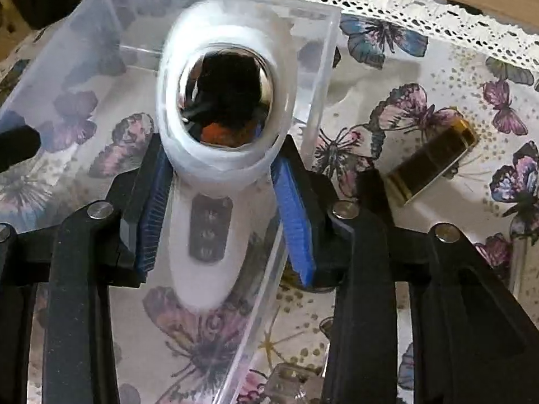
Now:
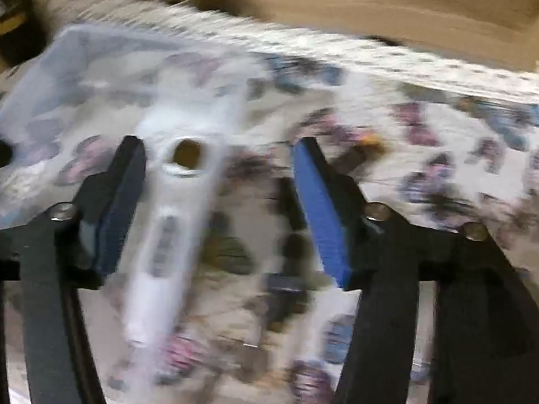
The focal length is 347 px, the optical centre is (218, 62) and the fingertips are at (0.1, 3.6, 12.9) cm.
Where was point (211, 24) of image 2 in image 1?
out of view
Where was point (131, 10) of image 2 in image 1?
out of view
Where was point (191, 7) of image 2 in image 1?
out of view
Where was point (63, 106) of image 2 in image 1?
[99, 75]
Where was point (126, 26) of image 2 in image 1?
out of view
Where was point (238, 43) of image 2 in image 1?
[307, 1]
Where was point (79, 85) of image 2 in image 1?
[118, 51]
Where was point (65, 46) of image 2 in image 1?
[99, 4]
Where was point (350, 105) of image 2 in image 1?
[437, 81]
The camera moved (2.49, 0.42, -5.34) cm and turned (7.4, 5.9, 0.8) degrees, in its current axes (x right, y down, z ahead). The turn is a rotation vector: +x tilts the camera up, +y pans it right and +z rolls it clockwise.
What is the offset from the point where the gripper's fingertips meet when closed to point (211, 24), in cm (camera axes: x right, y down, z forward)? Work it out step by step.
Match in image 1: out of view, so can't triangulate
Depth ≈ 34.8 cm
Right of the camera = (x - centre x) · depth / focal length = (211 - 218) · 34.8 / 347 = -0.7 cm
Down from the camera = (y - centre y) · depth / focal length = (24 - 62) · 34.8 / 347 = -3.8 cm
From the fingertips = (right, down, depth) - fingertips = (-0.7, -3.8, 34.8) - (0.1, 3.6, 12.9) = (-0.8, -7.4, 21.9) cm
Between the fingers? no
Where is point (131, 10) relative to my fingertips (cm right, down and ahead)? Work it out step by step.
Match in image 1: out of view, so can't triangulate
Depth ≈ 35.7 cm
Right of the camera ≈ -9.1 cm
Down from the camera ≈ -5.4 cm
From the fingertips = (right, down, depth) - fingertips = (-9.1, -5.4, 35.7) - (0.1, 3.6, 12.9) = (-9.2, -9.0, 22.8) cm
Between the fingers? no
